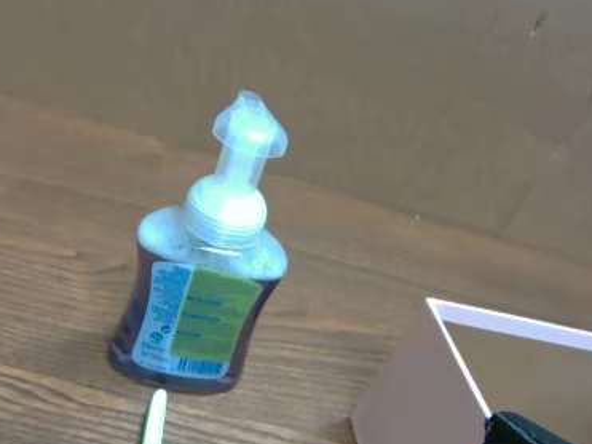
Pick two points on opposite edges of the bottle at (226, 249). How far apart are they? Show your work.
Actual size ~ 7.7 cm
Edge pixels: (147, 216), (283, 274)
Apparent size = sqrt((283 - 147)**2 + (274 - 216)**2) = 148 px
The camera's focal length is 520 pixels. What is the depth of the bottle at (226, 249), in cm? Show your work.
Depth = focal length * actual size / apparent size = 520 * 7.7 / 148 = 27.1 cm
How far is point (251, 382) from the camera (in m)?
0.33
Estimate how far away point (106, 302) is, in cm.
35.5
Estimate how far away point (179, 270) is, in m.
0.26
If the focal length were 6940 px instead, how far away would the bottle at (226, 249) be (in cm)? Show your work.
Depth = focal length * actual size / apparent size = 6940 * 7.7 / 148 = 361.1 cm
